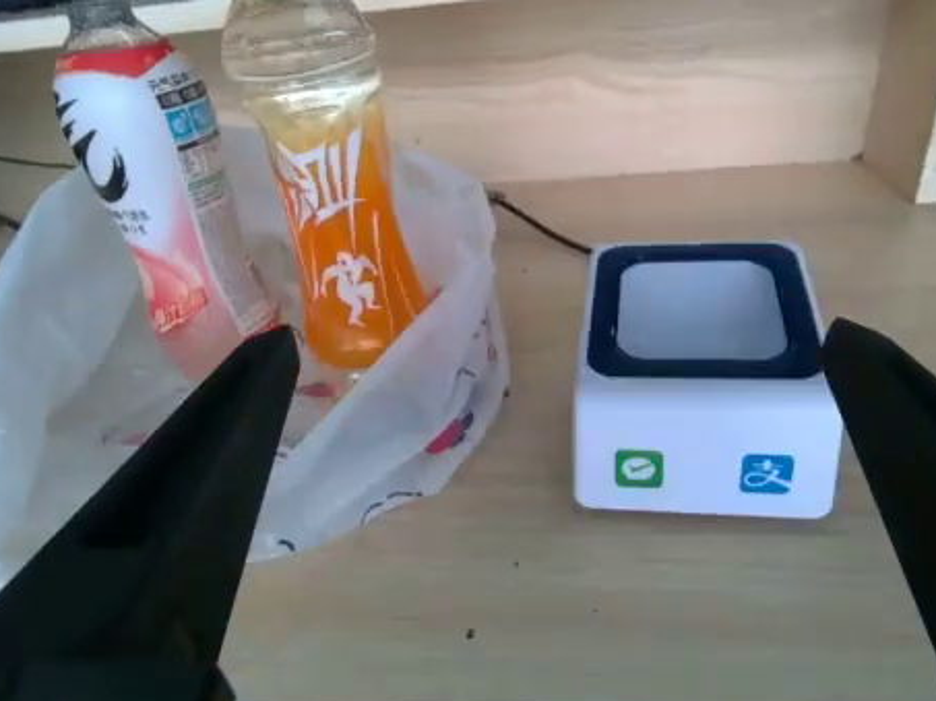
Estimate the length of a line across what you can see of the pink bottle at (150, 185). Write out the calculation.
Actual size: about 6.0 cm
Edges: (107, 205), (220, 153)
Size in pixels = sqrt((220 - 107)^2 + (205 - 153)^2) = 124 px
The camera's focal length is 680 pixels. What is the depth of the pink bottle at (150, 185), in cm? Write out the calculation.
Depth = focal length * actual size / size in pixels = 680 * 6.0 / 124 = 32.9 cm
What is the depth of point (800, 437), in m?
0.26
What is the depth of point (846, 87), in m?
0.57
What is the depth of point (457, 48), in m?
0.58
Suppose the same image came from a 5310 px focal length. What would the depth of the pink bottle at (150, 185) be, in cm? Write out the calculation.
Depth = focal length * actual size / size in pixels = 5310 * 6.0 / 124 = 256.9 cm
